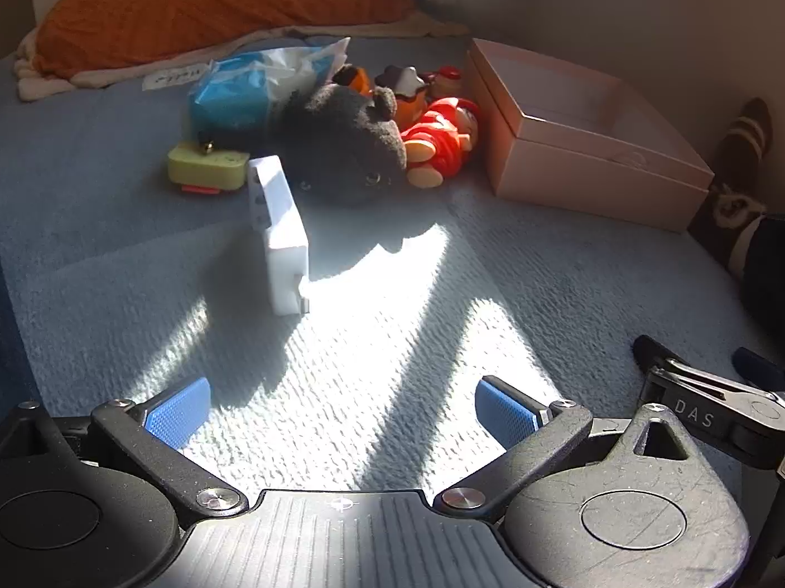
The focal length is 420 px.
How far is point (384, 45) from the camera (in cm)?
49.7
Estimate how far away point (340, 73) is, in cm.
26.9
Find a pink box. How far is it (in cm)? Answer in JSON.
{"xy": [584, 137], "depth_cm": 24.2}
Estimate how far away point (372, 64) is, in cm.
44.3
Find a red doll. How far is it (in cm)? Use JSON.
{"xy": [442, 137], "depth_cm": 26.7}
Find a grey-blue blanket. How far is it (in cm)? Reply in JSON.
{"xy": [88, 188], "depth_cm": 25.7}
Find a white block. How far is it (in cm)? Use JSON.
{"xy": [280, 232], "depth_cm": 18.1}
